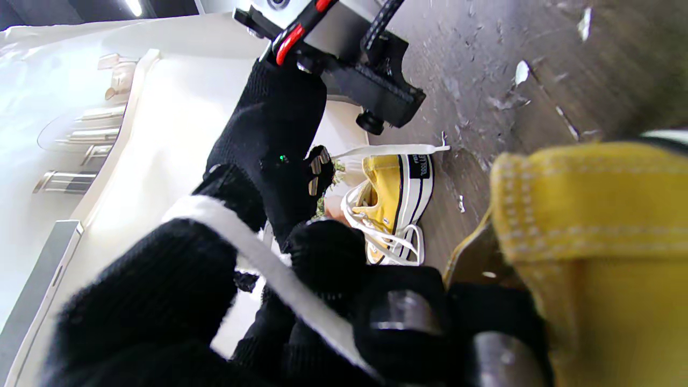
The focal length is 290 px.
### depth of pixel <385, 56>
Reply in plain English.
Estimated at 15.3 centimeters.

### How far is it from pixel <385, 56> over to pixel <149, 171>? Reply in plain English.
Around 52.4 centimeters.

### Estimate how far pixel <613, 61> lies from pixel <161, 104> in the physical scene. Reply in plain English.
Looks like 70.3 centimeters.

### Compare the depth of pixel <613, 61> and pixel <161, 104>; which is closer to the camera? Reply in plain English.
Should be pixel <613, 61>.

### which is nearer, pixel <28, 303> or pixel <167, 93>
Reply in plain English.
pixel <28, 303>

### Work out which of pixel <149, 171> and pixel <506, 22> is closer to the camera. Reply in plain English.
The nearer one is pixel <506, 22>.

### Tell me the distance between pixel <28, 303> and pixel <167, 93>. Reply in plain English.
Roughly 44.4 centimeters in a straight line.

